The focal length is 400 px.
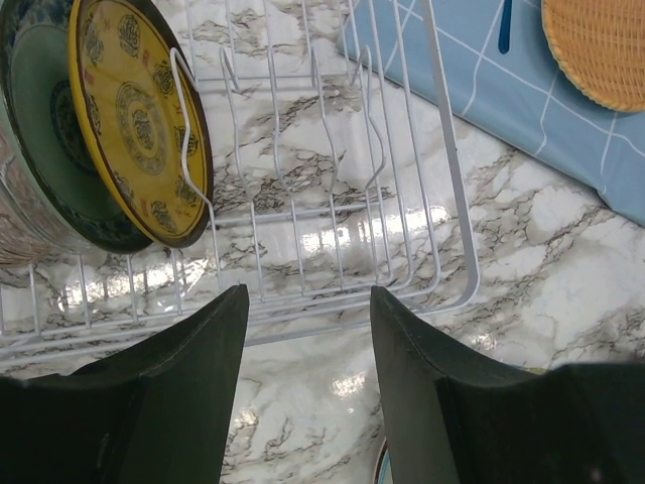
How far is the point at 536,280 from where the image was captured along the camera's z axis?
0.38 m

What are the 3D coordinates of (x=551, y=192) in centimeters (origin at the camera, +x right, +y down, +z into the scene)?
(22.4, -5.4, 38.8)

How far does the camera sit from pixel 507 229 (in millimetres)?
372

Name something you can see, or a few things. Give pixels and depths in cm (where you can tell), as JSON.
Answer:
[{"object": "teal plate", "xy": [45, 151], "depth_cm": 19.1}, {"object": "dish rack", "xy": [456, 192]}, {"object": "yellow patterned plate", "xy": [136, 121], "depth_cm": 22.9}, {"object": "worktop", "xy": [564, 262], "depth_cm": 38.4}]

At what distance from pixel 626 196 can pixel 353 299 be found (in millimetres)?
310

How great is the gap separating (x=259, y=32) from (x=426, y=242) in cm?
23.1

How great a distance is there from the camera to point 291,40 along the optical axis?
339mm

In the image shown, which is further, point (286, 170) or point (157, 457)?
point (286, 170)

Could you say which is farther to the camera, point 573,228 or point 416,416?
point 573,228

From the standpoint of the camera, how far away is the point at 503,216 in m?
0.37

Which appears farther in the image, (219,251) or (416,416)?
(219,251)

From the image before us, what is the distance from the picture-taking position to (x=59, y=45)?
0.21 m

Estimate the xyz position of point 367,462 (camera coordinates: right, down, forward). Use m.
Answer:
(0.035, 0.177, 0.322)

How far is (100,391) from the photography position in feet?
0.17

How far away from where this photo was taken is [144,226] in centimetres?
19.7

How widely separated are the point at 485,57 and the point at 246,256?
0.30m

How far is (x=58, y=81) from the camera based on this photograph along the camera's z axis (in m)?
0.21

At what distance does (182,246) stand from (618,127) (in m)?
0.45
